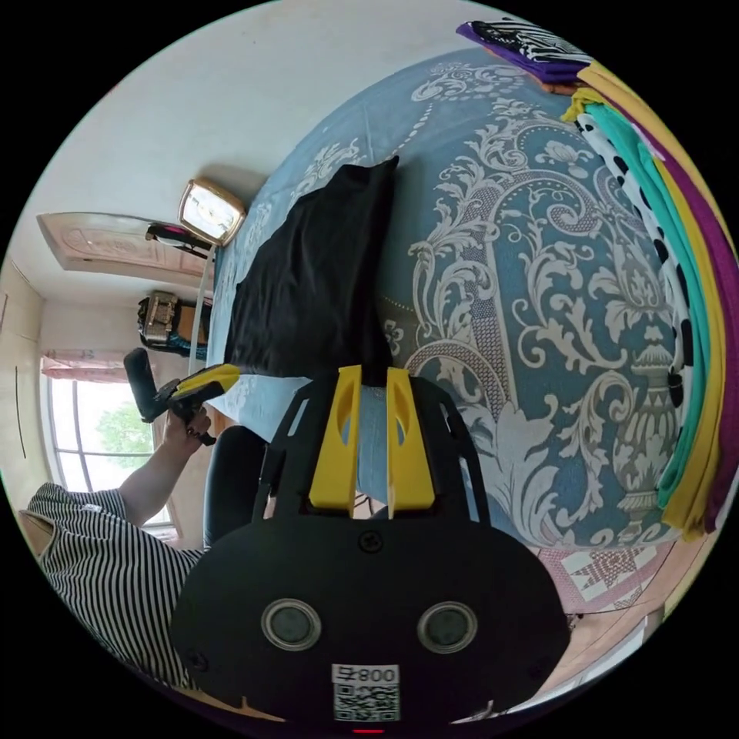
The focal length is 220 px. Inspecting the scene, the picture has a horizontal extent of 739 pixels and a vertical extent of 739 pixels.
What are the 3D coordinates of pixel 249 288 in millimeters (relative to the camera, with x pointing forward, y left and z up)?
(759, 499, 362)

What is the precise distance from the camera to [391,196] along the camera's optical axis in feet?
1.01

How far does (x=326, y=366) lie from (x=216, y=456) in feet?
2.26

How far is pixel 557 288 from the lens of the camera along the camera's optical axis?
0.525 ft

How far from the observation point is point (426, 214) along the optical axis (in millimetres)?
268

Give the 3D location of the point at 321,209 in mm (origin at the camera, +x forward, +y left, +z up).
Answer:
(396, 114, 378)

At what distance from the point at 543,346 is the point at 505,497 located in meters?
0.16

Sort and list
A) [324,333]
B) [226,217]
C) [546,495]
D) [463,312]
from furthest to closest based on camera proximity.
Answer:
1. [226,217]
2. [324,333]
3. [463,312]
4. [546,495]

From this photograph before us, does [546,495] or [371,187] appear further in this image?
[371,187]

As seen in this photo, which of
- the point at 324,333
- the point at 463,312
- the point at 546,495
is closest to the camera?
the point at 546,495

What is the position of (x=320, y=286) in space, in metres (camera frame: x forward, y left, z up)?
(0.390, 0.099, 0.174)

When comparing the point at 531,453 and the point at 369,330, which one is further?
the point at 369,330

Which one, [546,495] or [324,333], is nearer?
[546,495]

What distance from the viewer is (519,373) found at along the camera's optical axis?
0.19 m

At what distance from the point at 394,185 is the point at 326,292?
0.810ft

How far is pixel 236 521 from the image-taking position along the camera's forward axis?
1.943 ft

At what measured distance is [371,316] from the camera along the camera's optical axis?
0.31m

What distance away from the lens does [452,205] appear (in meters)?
0.24

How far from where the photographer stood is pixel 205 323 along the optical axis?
3109mm

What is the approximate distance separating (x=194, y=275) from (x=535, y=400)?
3931 mm

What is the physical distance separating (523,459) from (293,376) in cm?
43.4

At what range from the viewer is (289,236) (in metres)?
0.52

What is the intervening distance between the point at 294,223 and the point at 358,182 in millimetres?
262
